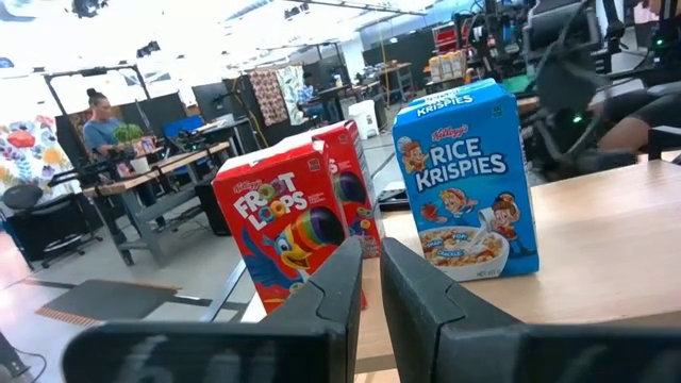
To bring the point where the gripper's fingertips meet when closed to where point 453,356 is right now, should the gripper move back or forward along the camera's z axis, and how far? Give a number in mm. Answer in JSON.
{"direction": "back", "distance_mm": 56}

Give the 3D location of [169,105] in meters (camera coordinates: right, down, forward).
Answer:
(-2.046, -1.044, 4.049)

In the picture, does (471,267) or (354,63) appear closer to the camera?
(471,267)

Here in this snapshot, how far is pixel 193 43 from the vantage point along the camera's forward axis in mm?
4411

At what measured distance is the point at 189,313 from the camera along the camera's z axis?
7.158 ft

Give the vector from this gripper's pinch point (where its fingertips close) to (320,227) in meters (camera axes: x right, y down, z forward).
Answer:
(-0.024, 0.002, 0.114)

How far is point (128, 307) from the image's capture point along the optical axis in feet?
8.10

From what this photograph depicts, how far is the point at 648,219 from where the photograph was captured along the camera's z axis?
0.839ft

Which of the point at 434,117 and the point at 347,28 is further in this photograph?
the point at 347,28

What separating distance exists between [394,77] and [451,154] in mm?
4819

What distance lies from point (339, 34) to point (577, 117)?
5070mm

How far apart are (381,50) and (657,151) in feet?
15.72

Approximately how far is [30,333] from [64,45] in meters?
3.06

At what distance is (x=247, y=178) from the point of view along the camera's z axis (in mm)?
213

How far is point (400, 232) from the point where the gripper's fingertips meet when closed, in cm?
23.9

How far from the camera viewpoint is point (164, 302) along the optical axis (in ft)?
7.89

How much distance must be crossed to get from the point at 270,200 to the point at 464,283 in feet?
0.47

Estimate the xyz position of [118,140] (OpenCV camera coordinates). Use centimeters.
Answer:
(-203.9, -48.4, 310.7)

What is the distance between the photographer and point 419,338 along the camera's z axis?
69 millimetres

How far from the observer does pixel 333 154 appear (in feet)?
0.92

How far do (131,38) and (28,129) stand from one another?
1.50 meters

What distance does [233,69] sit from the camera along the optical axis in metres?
4.73

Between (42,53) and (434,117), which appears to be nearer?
(434,117)

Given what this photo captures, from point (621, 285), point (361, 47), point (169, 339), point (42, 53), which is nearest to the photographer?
point (169, 339)

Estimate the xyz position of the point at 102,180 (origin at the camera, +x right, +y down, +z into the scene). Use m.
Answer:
(-2.074, -0.119, 2.948)

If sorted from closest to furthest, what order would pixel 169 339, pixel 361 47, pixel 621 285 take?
1. pixel 169 339
2. pixel 621 285
3. pixel 361 47

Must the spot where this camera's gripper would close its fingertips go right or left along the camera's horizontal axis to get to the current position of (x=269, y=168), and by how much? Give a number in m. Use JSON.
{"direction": "left", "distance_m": 0.055}
